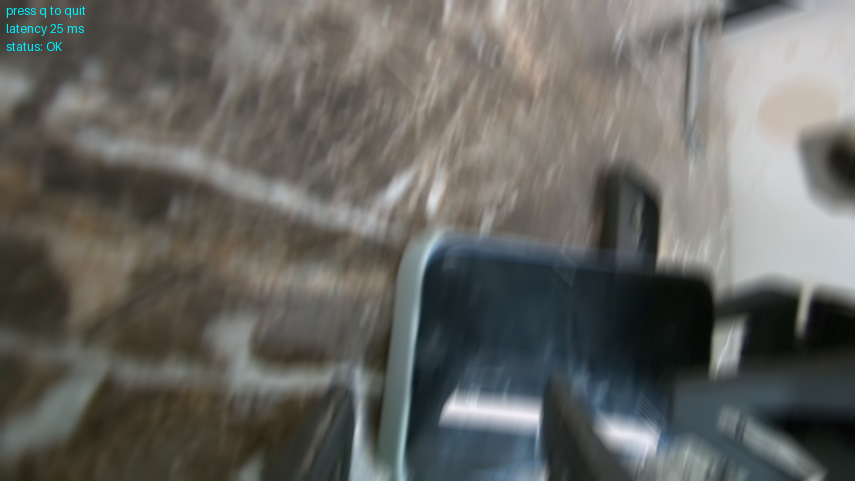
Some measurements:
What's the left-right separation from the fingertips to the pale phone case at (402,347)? Left 0.5 inches.
